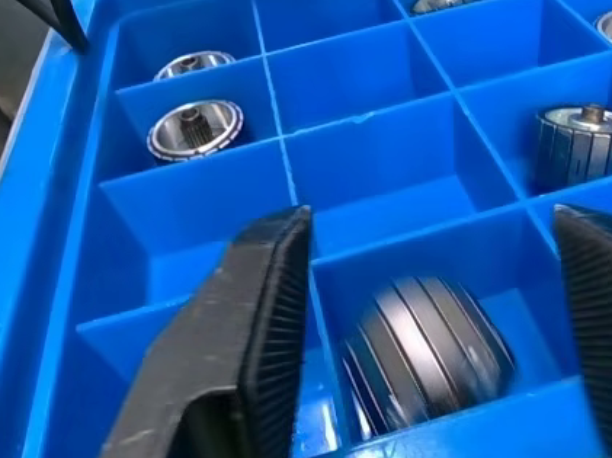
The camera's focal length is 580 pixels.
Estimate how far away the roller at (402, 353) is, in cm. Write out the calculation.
Actual size: about 3.4 cm
Edge pixels: (347, 371), (492, 325)
Size in the image = sqrt((492 - 347)^2 + (371 - 325)^2) = 152 px
Depth = focal length * actual size / size in the image = 580 * 3.4 / 152 = 13.0 cm
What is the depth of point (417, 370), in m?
0.117
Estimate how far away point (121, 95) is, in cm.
18.4
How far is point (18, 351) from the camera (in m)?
0.108
